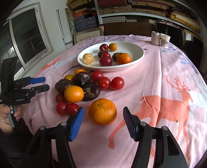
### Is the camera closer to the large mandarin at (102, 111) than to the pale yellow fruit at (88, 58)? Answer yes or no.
yes

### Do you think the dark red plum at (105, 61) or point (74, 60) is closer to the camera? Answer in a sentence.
Looking at the dark red plum at (105, 61) and point (74, 60), the camera sits closer to the dark red plum at (105, 61).

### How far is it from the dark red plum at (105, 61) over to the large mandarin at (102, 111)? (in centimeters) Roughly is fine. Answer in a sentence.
In the real scene, the dark red plum at (105, 61) and the large mandarin at (102, 111) are separated by 15 centimetres, point to point.

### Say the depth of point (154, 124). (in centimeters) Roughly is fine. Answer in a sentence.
The camera sees point (154, 124) at a depth of 11 centimetres.

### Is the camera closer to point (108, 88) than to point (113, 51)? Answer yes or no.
yes

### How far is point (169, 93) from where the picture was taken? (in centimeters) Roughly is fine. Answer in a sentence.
The z-distance from the camera to point (169, 93) is 14 centimetres.

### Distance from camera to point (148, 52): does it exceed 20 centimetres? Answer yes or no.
yes

